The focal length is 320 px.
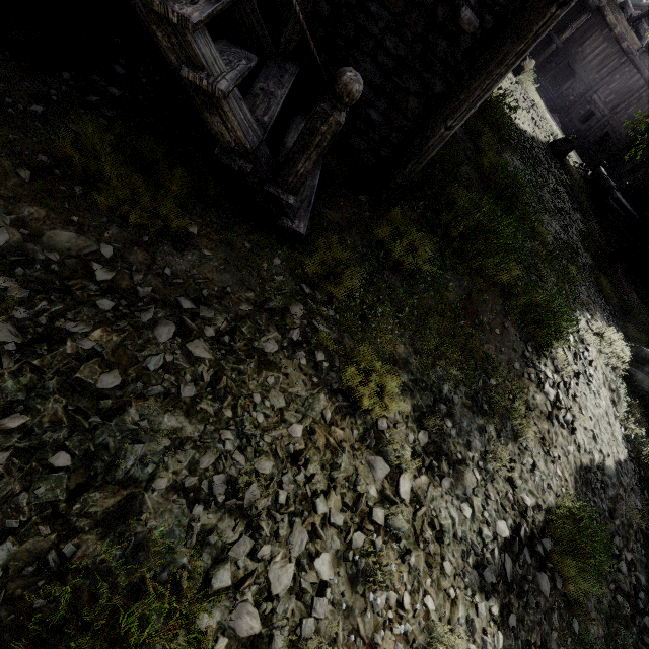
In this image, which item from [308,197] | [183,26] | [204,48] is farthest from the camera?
[308,197]

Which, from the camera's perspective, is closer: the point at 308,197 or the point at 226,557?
the point at 226,557

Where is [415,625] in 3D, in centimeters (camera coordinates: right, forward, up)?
(84, 300, -278)

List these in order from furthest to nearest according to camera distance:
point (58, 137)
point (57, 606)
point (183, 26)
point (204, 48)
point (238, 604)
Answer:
point (58, 137)
point (204, 48)
point (183, 26)
point (238, 604)
point (57, 606)

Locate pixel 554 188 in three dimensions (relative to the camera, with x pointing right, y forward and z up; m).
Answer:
(8.68, 12.27, 5.16)

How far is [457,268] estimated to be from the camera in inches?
220

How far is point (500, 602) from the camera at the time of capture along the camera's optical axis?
3637 millimetres

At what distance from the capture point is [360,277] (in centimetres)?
469

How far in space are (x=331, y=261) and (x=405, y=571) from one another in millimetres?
3583

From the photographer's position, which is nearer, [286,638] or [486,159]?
[286,638]

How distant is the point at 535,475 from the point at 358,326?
11.8ft

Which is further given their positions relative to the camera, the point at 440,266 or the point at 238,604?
the point at 440,266

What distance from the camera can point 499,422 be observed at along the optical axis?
4.82 metres

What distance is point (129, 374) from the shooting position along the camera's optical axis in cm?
261

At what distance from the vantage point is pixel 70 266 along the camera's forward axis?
107 inches

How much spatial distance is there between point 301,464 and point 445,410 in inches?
94.7

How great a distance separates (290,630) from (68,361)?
2633 mm

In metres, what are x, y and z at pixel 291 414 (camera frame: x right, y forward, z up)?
(-0.33, 3.24, -0.90)

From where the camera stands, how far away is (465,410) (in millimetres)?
4715

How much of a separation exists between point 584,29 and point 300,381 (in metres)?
34.4

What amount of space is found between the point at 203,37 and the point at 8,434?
3405 mm

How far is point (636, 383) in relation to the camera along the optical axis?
319 inches

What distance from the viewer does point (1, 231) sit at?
8.32 feet
